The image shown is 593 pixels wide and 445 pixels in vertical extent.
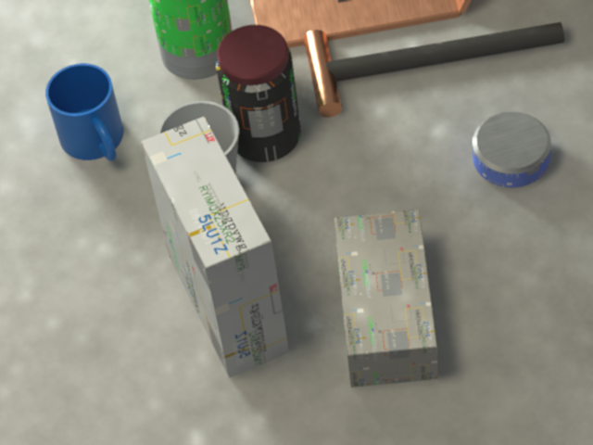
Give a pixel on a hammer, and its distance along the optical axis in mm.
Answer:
(412,57), 2046 mm

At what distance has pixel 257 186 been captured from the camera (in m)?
1.988

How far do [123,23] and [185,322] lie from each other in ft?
1.417

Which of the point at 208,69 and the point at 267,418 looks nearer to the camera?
the point at 267,418

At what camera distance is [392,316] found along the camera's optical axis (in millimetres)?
1801

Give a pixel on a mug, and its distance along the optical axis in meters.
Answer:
[82,97], 2.047 meters

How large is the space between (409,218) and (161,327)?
28.6 centimetres

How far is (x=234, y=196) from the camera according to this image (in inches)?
67.90

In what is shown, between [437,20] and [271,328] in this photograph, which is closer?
[271,328]

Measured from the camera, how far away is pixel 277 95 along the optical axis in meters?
1.914

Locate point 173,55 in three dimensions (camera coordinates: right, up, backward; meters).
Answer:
(-0.141, 0.192, -2.055)

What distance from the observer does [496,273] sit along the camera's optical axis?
74.73 inches

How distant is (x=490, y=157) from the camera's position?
194.2 centimetres

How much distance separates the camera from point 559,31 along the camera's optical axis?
2051 mm

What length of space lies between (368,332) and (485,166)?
26.4 centimetres

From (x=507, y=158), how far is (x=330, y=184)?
0.197m

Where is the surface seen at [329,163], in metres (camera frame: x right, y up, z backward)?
(0.037, 0.066, -1.998)

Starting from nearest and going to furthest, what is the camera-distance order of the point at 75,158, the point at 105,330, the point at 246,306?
the point at 246,306 → the point at 105,330 → the point at 75,158

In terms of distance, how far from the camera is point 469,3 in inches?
82.11
